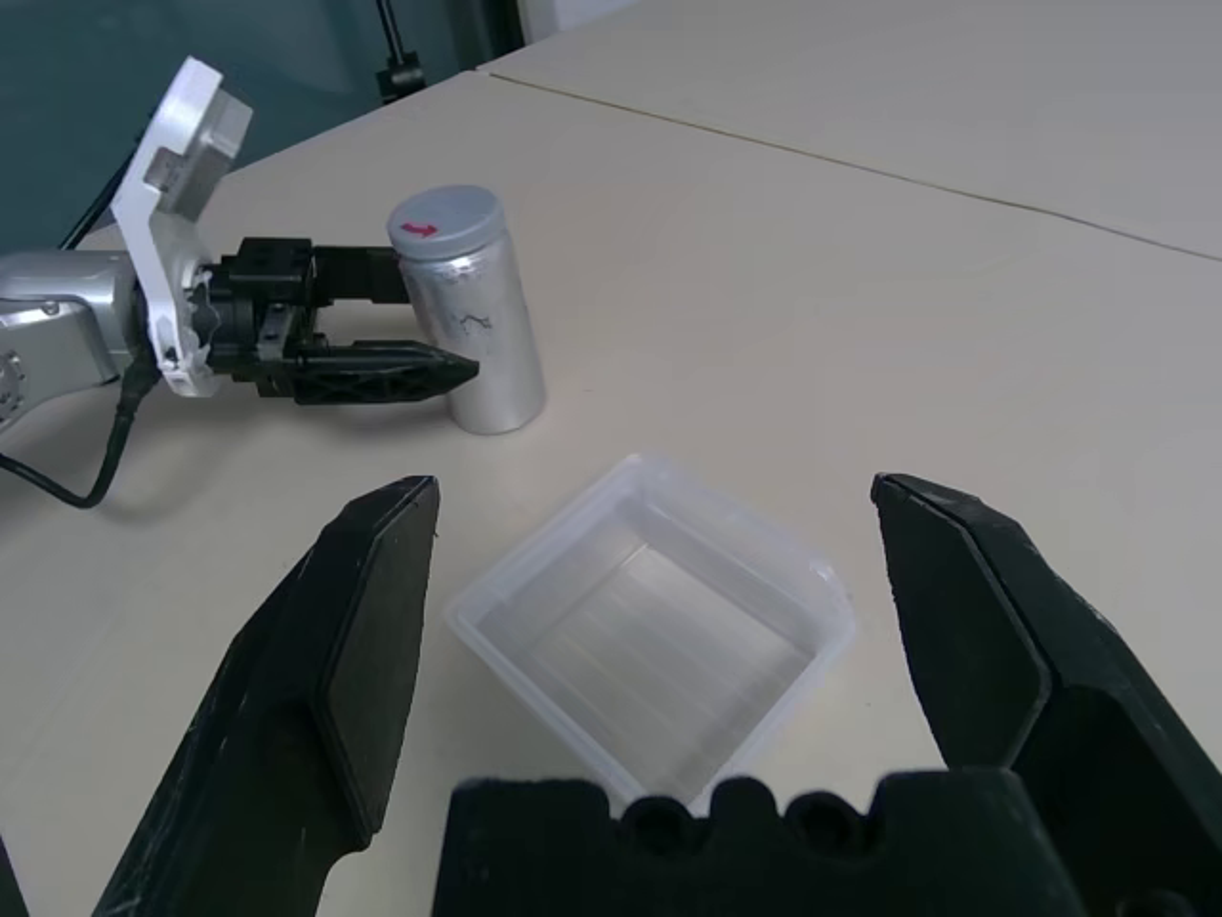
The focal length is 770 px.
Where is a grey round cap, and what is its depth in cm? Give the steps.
Pixel: (447, 220)
Edge pixels: (390, 235), (502, 208)
Size in the image = √((502 - 390)² + (235 - 208)²) = 115 px
Actual size ≈ 5.0 cm
Distance from the camera = focal length · actual size / size in the image = 770 · 5.0 / 115 = 33.5 cm
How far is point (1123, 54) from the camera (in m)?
0.618
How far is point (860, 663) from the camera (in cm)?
27.7
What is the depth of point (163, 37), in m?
1.135
